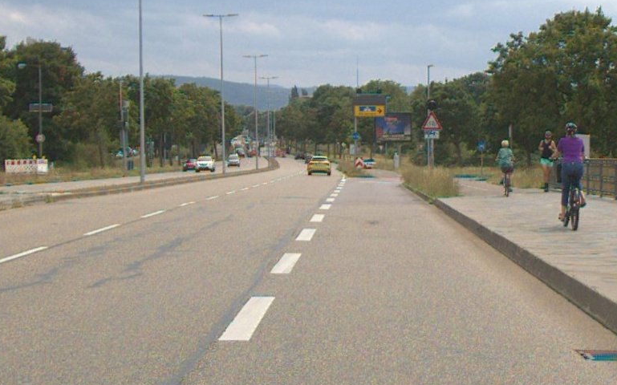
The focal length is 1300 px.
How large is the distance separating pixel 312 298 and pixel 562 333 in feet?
10.7

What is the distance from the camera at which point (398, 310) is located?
12760mm

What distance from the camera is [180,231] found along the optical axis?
23.3 m

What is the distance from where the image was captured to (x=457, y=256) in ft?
61.8

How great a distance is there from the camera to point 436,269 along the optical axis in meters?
16.8

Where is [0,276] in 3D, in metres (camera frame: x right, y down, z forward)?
(-3.57, 0.92, 15.36)

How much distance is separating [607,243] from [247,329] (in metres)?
8.22

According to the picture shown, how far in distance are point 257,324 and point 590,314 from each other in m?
3.27

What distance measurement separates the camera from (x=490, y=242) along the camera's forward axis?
71.6 feet

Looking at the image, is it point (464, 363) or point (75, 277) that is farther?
point (75, 277)

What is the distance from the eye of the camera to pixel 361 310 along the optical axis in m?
12.7

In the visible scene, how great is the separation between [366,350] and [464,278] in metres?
5.85

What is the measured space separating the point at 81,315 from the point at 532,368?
15.2ft

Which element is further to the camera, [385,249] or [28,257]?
[385,249]

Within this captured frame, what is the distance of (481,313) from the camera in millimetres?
12474

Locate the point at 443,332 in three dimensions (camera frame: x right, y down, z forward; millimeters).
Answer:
(1168, 1152, 11175)

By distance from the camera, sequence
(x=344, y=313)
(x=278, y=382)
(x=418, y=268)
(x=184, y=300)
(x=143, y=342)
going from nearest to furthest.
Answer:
1. (x=278, y=382)
2. (x=143, y=342)
3. (x=344, y=313)
4. (x=184, y=300)
5. (x=418, y=268)

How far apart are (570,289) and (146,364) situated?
19.6ft

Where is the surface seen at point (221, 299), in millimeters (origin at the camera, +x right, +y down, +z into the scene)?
(-890, 1049, 13437)

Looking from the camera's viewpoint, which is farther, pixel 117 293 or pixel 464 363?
pixel 117 293

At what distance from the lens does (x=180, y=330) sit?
1120 cm

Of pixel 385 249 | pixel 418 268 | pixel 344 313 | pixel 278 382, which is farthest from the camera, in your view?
pixel 385 249

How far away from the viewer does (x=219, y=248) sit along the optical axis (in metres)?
19.8
